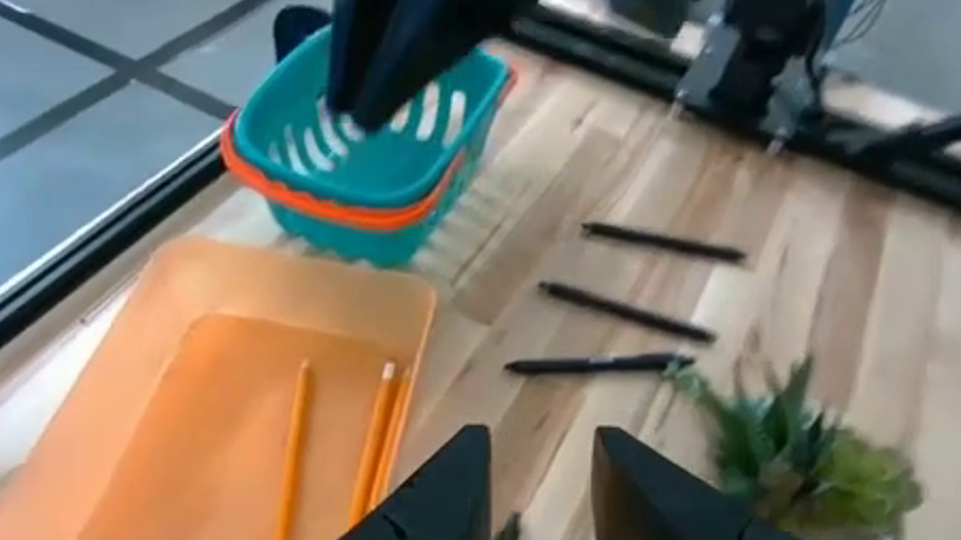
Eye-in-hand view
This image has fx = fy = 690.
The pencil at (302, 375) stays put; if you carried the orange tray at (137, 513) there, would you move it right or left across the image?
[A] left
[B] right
[B]

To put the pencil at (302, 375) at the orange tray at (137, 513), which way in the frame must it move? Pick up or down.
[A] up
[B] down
[B]

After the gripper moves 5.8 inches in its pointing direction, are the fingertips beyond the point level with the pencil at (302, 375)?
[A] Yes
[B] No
[B]

